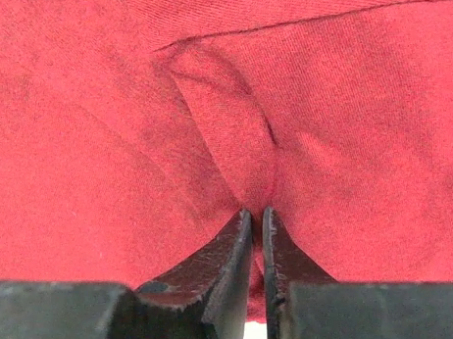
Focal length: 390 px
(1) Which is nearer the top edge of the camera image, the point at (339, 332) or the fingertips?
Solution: The fingertips.
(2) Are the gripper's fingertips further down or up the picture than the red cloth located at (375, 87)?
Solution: Down.
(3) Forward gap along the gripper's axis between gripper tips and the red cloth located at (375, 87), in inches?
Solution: 1.1
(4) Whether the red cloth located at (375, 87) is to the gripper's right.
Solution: Yep.
